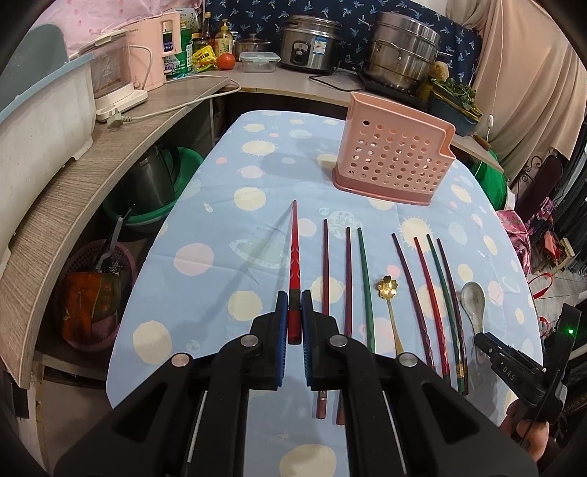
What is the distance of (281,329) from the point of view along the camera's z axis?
0.08 meters

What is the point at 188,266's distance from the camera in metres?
0.24

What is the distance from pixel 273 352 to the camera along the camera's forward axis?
7.1 cm

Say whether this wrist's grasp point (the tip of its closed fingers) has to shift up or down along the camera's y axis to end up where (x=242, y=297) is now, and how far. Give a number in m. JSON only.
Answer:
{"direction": "down", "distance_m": 0.027}

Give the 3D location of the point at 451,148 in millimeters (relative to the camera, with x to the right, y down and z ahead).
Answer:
(577, -328, 634)

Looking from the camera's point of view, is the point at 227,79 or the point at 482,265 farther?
the point at 227,79

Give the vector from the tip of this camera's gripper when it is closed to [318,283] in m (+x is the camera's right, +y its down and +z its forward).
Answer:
(0.027, 0.016, 0.115)

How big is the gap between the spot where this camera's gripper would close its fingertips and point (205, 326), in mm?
125

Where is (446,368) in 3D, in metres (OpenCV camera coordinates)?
(0.177, 0.152, 0.185)

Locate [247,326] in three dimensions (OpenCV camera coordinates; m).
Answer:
(-0.046, 0.087, 0.207)

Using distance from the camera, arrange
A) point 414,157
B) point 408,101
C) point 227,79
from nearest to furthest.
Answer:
1. point 414,157
2. point 227,79
3. point 408,101

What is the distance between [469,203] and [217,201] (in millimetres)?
511

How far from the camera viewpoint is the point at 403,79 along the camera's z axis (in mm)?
614

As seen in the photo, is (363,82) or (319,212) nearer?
(319,212)

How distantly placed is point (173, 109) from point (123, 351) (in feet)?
1.38

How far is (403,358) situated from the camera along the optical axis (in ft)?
0.20

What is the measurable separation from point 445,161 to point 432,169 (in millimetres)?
27

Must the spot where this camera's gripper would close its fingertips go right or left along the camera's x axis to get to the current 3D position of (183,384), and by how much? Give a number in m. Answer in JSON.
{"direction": "left", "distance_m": 0.032}

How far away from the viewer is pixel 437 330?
0.22m

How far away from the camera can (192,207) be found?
0.29m

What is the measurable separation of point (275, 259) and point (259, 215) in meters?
0.07

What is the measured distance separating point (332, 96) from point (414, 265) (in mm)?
543

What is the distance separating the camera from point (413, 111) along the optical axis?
0.28 meters

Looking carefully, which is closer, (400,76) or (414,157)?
(414,157)

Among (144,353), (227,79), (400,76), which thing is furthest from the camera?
(400,76)

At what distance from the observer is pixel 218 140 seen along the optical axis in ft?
2.48

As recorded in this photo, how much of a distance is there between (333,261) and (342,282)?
0.096ft
